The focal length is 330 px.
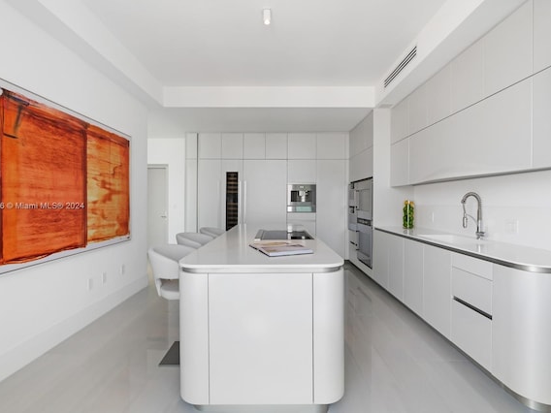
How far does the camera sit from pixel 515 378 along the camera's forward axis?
73.8 inches

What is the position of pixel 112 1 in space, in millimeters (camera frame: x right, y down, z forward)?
(-1284, -1611, 2600)

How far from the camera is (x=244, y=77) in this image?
4.16m

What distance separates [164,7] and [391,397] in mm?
3229

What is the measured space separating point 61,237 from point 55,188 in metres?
0.40

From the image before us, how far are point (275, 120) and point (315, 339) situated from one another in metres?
4.12

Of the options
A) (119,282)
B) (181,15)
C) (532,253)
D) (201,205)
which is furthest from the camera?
(201,205)

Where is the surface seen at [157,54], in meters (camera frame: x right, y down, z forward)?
(-1.27, -1.63, 3.56)

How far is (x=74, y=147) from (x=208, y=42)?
1.60 meters

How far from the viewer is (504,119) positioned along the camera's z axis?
7.76ft

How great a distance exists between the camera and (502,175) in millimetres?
2822

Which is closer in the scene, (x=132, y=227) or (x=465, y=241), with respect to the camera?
(x=465, y=241)

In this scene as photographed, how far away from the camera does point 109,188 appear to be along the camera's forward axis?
3.45 m

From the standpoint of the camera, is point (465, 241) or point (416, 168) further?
point (416, 168)

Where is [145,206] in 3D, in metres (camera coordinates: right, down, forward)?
(-1.76, -0.01, 4.51)

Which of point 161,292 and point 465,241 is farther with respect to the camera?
point 465,241

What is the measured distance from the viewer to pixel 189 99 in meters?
4.53

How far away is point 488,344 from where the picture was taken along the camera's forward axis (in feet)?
6.89

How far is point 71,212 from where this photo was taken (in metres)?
2.81

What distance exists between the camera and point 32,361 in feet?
7.73

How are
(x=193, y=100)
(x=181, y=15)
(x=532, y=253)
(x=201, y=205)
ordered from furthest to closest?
(x=201, y=205) → (x=193, y=100) → (x=181, y=15) → (x=532, y=253)

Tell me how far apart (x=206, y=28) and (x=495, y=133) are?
2.55 metres

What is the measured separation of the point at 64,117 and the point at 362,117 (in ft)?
12.9
